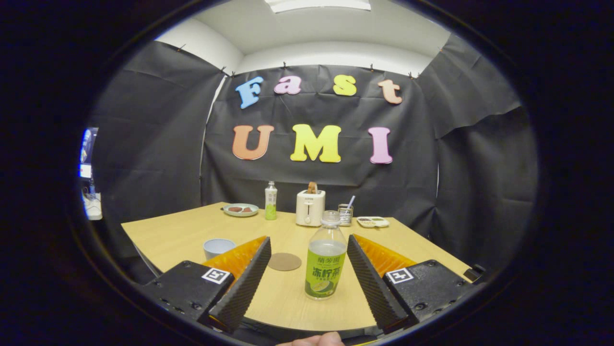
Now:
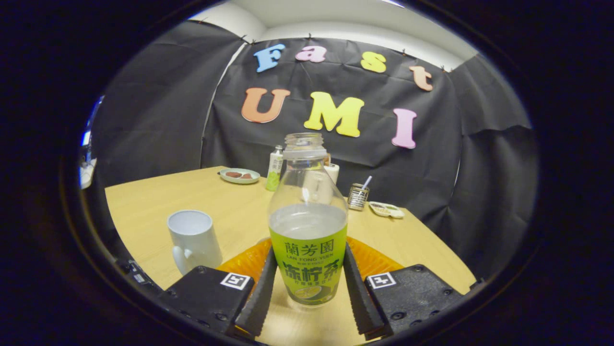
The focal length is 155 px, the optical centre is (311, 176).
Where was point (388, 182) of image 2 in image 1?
[373, 197]
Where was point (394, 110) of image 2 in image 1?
[369, 130]
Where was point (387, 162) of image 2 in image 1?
[369, 179]
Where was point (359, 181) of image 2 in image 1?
[345, 202]
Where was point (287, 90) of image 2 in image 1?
[271, 125]
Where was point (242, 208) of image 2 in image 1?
[250, 236]
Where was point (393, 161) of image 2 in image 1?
[374, 177]
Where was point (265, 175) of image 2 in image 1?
[262, 207]
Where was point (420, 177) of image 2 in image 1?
[403, 187]
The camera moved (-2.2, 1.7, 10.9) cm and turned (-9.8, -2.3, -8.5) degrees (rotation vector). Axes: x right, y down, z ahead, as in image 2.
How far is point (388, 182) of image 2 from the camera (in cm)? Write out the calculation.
Match in image 1: (373, 197)
Lens distortion: too large to triangulate
Depth by eye ≈ 79.4 cm
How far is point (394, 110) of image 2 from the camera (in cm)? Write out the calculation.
Match in image 1: (369, 130)
Lens distortion: too large to triangulate
Depth by eye ≈ 73.7 cm
